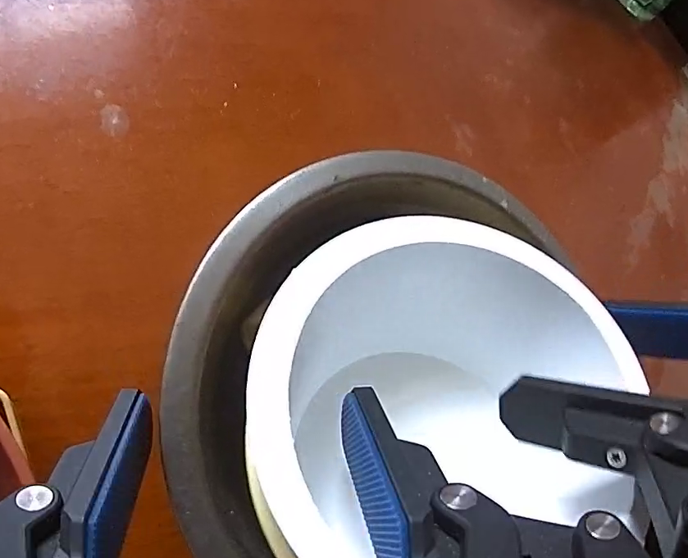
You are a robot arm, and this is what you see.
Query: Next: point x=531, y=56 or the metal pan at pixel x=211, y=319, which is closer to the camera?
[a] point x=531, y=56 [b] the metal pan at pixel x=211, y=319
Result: [b]
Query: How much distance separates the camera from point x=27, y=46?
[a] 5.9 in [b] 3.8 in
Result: [a]
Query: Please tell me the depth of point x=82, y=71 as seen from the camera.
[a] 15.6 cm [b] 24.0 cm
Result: [a]
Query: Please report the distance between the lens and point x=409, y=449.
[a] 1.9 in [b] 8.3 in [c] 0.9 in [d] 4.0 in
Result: [d]
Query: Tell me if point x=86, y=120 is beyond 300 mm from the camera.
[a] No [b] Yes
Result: [a]
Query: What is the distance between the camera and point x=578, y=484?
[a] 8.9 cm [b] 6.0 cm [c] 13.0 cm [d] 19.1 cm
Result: [c]
